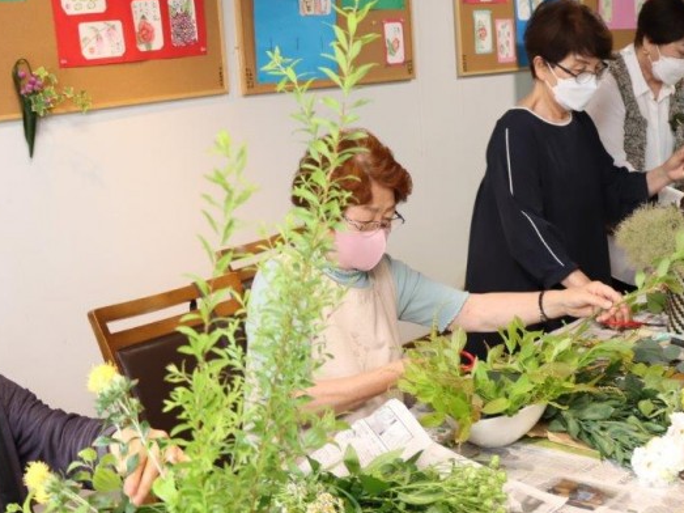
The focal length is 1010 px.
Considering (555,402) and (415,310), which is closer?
(555,402)

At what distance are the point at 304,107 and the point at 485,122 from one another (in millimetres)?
4680

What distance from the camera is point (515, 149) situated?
2862mm

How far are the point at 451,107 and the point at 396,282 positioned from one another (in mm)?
3143

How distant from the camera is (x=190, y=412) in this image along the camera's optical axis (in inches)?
43.0

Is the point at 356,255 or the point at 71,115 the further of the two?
the point at 71,115

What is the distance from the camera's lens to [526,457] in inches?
72.4

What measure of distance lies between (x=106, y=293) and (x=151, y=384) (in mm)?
1511

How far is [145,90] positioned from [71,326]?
922 millimetres

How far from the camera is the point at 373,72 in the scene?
482 centimetres

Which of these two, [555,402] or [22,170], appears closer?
[555,402]

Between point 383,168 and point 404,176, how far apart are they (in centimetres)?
7

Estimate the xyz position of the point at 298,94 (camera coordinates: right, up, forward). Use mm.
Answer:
(-45, 169, 1074)

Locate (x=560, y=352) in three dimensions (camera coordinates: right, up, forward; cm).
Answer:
(43, -19, 198)

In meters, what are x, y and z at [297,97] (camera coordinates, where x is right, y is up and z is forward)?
(-0.05, 0.17, 1.09)

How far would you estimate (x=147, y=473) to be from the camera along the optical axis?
1.40 meters

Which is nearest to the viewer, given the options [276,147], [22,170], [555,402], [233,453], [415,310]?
[233,453]

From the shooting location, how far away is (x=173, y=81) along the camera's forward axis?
12.9 feet

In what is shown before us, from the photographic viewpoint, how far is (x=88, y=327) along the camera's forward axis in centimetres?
365

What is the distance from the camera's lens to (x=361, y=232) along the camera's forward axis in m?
2.07

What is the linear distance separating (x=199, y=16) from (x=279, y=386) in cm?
315

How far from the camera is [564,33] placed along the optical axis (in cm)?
288

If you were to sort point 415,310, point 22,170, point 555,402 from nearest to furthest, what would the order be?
point 555,402 < point 415,310 < point 22,170
